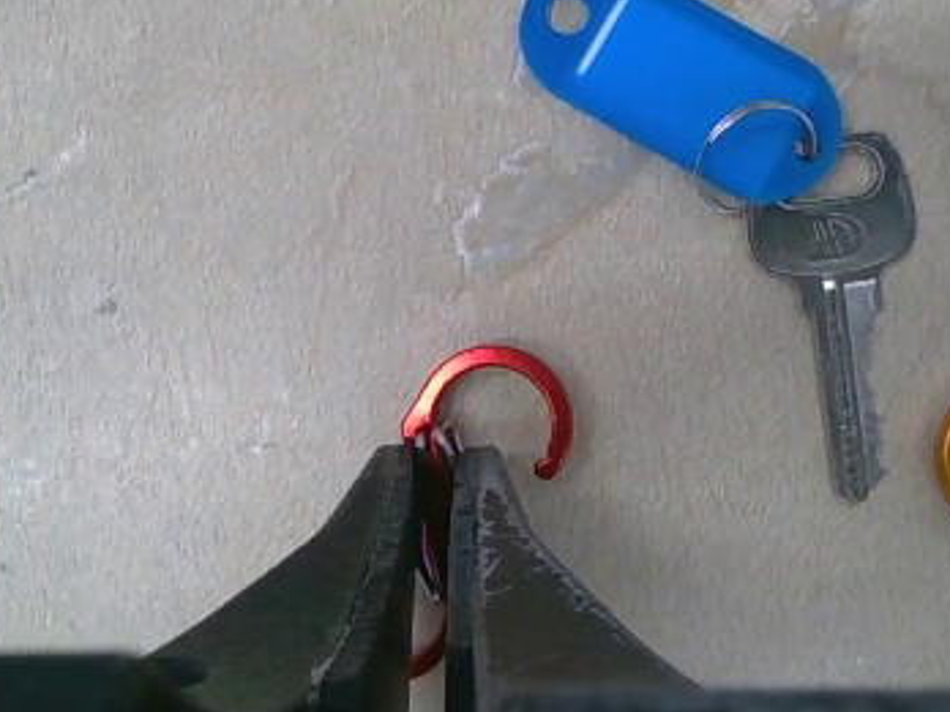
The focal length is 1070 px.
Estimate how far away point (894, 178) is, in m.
0.153
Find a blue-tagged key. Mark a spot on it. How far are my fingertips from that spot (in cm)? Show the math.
Where the fingertips would meet: pixel (440, 471), depth ≈ 14.8 cm
Blue-tagged key: pixel (743, 113), depth ≈ 14.2 cm
Forward = object depth − fingertip depth = 14.2 − 14.8 = -0.6 cm
Right of the fingertips ≈ 4.1 cm
Down from the fingertips ≈ -4.9 cm
Total distance = √(forward² + right² + down²) = √((-0.6)² + 4.1² + (-4.9)²) = 6.4 cm
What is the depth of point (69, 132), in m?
0.155
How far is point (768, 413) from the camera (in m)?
0.153
